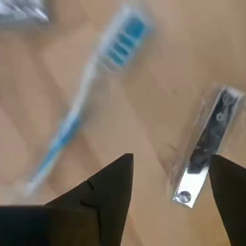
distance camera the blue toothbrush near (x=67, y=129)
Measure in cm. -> Approximately 16.1 cm
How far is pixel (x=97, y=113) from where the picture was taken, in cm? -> Approximately 15.1 cm
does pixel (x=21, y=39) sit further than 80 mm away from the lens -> Yes
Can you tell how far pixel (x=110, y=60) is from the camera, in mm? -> Approximately 138 mm
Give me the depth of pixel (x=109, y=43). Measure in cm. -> Approximately 13.5 cm
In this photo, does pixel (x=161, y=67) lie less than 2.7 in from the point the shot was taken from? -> No
